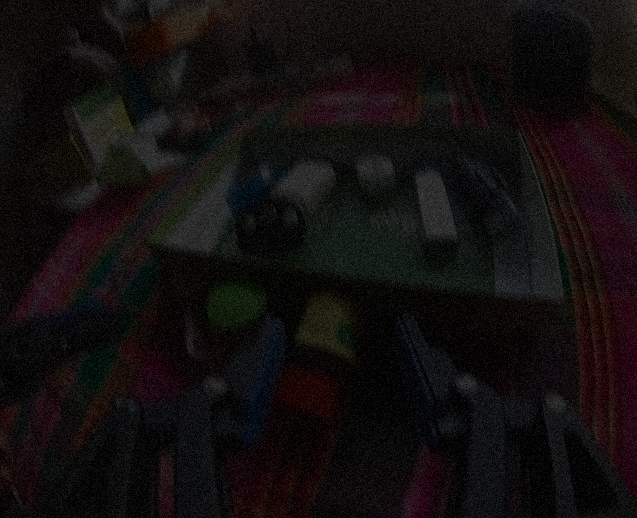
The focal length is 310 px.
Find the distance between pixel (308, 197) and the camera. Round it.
Depth: 21cm.
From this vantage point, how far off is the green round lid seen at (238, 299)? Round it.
15cm from the camera.
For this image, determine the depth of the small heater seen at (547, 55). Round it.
The small heater seen at (547, 55) sits about 22cm away.
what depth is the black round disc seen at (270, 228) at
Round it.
That's 19cm.
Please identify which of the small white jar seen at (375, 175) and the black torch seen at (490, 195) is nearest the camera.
I'd say the black torch.
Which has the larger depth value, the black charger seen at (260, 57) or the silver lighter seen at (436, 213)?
It would be the black charger.
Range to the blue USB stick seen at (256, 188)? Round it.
Roughly 23cm from the viewpoint.
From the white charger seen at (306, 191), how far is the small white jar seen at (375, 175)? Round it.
The distance is about 5cm.
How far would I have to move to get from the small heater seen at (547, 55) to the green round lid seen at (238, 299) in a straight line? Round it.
Just about 39cm.
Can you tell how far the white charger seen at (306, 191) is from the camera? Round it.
21cm from the camera.
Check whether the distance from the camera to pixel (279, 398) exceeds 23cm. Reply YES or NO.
NO
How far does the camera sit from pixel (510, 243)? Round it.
Depth: 16cm.
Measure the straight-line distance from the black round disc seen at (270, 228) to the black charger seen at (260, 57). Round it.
Close to 41cm.
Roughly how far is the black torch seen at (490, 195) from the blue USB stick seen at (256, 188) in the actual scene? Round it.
Looks like 17cm.
